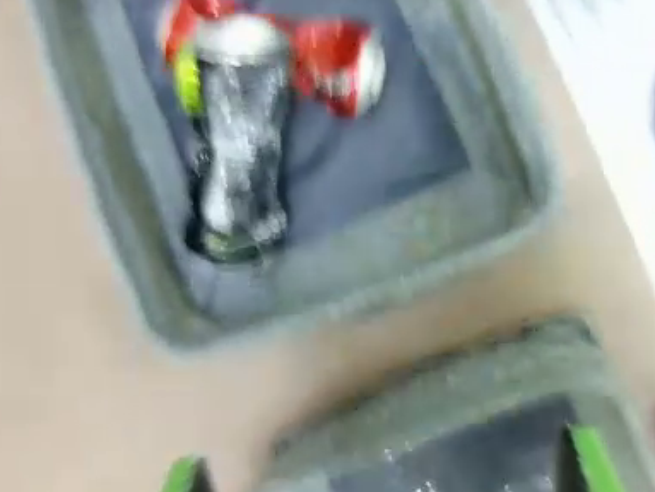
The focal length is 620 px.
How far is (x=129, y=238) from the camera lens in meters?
0.328

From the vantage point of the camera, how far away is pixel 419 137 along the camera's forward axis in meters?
0.363

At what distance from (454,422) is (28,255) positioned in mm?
311

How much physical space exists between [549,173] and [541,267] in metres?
0.097

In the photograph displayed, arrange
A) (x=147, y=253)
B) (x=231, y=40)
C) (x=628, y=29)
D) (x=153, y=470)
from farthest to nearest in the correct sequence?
(x=628, y=29) > (x=153, y=470) > (x=147, y=253) > (x=231, y=40)

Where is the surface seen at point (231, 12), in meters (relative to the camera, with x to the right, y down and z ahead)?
(-0.056, -0.136, 0.342)

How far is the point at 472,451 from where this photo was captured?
36.7cm

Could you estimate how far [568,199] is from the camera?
35.7 cm

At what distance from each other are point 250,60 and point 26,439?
0.324 meters

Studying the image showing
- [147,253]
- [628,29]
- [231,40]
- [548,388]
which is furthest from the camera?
[628,29]

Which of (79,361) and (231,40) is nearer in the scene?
(231,40)

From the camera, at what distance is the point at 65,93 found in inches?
12.42

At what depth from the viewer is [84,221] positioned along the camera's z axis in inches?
15.63

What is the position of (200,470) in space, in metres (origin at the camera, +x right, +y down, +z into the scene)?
(-0.029, 0.050, 0.131)

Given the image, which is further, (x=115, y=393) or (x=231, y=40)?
(x=115, y=393)

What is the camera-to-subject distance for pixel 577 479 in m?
0.115

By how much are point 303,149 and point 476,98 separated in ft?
0.354

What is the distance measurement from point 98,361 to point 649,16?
0.522m

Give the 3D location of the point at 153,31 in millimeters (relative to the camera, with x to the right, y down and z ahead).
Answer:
(-114, -141, 379)

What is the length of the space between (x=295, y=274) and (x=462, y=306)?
0.104m

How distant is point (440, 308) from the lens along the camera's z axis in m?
0.370

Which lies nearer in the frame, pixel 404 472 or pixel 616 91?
pixel 404 472

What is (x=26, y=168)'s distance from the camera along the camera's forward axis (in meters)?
0.401
